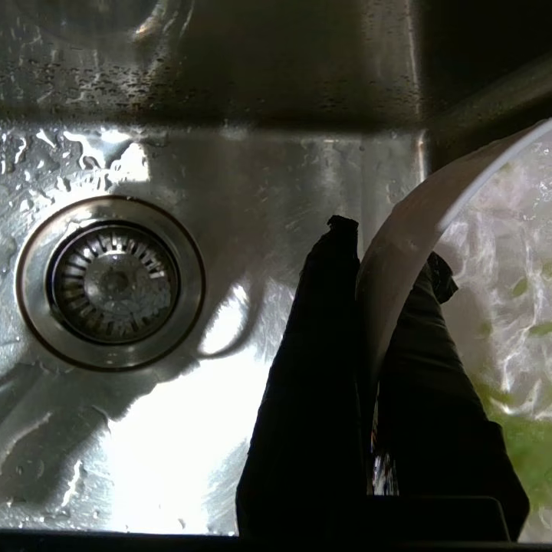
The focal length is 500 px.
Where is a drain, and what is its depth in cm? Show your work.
Position in the image: (108, 286)
Opposite edges: (17, 274), (202, 293)
Apparent size = √((202 − 17)² + (293 − 274)²) = 186 px
Actual size ≈ 11.3 cm
Distance = focal length × actual size ÷ apparent size = 500 × 11.3 ÷ 186 = 30.4 cm
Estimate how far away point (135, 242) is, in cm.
33.1
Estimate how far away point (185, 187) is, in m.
0.33
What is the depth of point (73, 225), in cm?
31.6
